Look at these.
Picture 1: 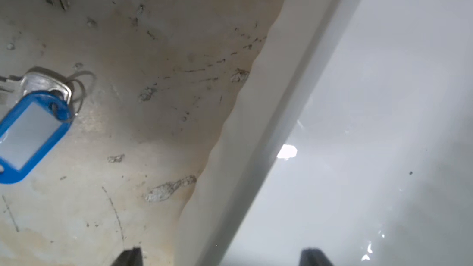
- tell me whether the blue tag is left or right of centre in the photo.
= left
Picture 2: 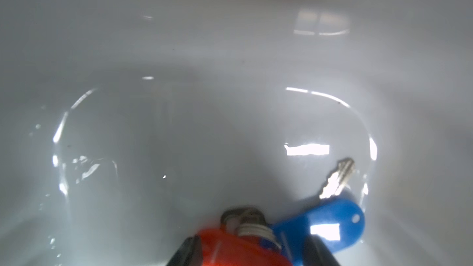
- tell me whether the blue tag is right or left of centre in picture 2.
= right
